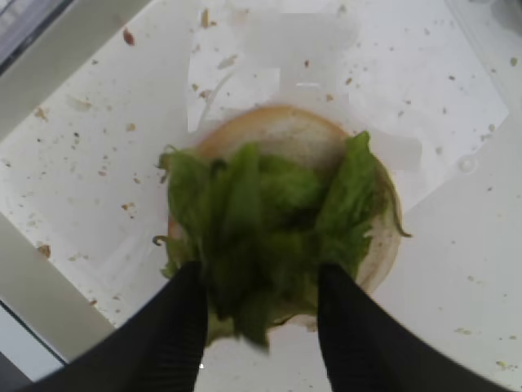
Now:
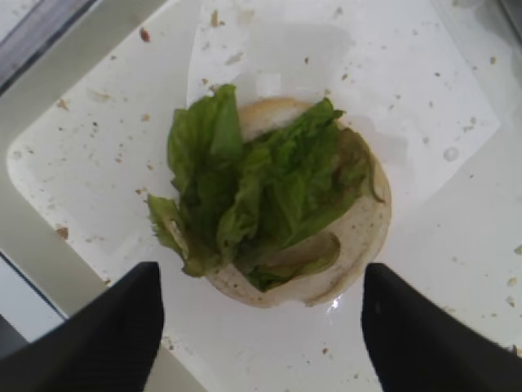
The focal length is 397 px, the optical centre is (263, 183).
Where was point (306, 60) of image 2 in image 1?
[306, 63]
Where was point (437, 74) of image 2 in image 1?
[451, 78]
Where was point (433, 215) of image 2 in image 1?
[447, 231]
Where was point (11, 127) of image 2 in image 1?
out of view
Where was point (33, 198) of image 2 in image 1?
[11, 214]
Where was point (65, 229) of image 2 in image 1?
[47, 246]
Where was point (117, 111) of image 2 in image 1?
[100, 120]
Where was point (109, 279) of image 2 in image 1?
[95, 299]
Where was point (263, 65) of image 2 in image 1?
[259, 69]
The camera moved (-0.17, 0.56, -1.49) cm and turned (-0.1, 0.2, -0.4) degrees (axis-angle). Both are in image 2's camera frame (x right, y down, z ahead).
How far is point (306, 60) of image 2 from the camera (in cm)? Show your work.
In image 1: (306, 63)
Lens distortion: small
With the camera's turn undone = (306, 63) rotated by (0.1, -0.2, 0.4) degrees = (305, 63)
Disparity in y = 63 − 60 = 3 px, too small to triangulate
Estimated depth ≈ 16.1 cm
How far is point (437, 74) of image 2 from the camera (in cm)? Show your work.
In image 1: (451, 78)
Lens distortion: small
With the camera's turn undone = (451, 78) rotated by (0.1, -0.2, 0.4) degrees = (450, 79)
Disparity in x = 450 − 437 = 13 px
Pixels from centre = 450 − 263 = 187 px
Depth = (focal length × move right − pixels from centre × move ahead) ÷ disparity = (397 × (-0.17) − 187 × (-1.49)) ÷ 13 = (-67.49 − (-278.63)) ÷ 13 = 211.14 ÷ 13 = 16.2 cm
